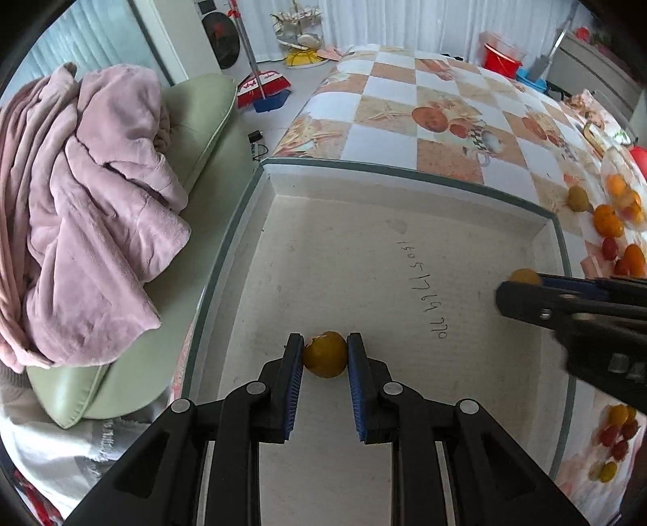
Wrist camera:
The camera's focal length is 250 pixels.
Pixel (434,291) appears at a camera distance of 5.4 in.
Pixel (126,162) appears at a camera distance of 9.9 in.
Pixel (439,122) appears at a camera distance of 8.1 in.
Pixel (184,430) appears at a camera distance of 2.2 in.
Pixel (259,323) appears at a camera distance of 5.5 in.
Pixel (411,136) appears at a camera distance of 7.8 in.
